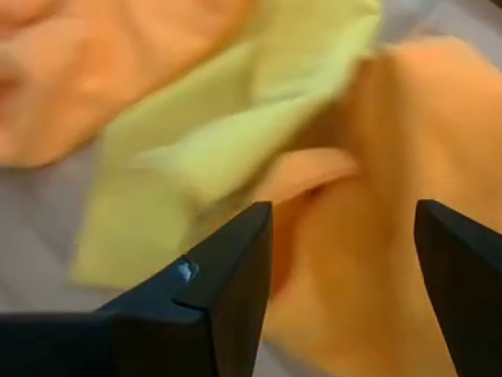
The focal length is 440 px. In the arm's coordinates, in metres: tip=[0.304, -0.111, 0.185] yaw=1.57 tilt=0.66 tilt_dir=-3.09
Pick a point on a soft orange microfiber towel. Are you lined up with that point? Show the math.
Soft orange microfiber towel: at (27, 50)
Where the gripper would land if lowered vertically: (344, 252)
Error right in the picture: about -0.201 m
Error up in the picture: about 0.128 m
Picture right, in the arm's axes = (cos(yaw), sin(yaw)) = (cos(1.57), sin(1.57)) = (0.001, 1.000)
Picture up, in the arm's axes = (-sin(yaw), cos(yaw)) = (-1.000, 0.001)
Move = error right * picture right + error up * picture up = -0.201 * (0.001, 1.000) + 0.128 * (-1.000, 0.001) = (-0.128, -0.201) m
Goal = tip + move = (0.304, -0.111) + (-0.128, -0.201) = (0.176, -0.312) m
Length of the move = sqrt((-0.128)^2 + (-0.201)^2) = 0.238 m
Lined up (within 0.02 m)? 0.238 >= 0.02, so no
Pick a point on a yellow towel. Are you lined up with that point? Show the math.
Yellow towel: at (189, 144)
Where the gripper would land if lowered vertically: (344, 252)
Error right in the picture: about -0.073 m
Error up in the picture: about 0.048 m
Picture right, in the arm's axes = (cos(yaw), sin(yaw)) = (cos(1.57), sin(1.57)) = (0.001, 1.000)
Picture up, in the arm's axes = (-sin(yaw), cos(yaw)) = (-1.000, 0.001)
Move = error right * picture right + error up * picture up = -0.073 * (0.001, 1.000) + 0.048 * (-1.000, 0.001) = (-0.048, -0.073) m
Goal = tip + move = (0.304, -0.111) + (-0.048, -0.073) = (0.256, -0.184) m
Length of the move = sqrt((-0.048)^2 + (-0.073)^2) = 0.087 m
Lined up (within 0.02 m)? 0.087 >= 0.02, so no
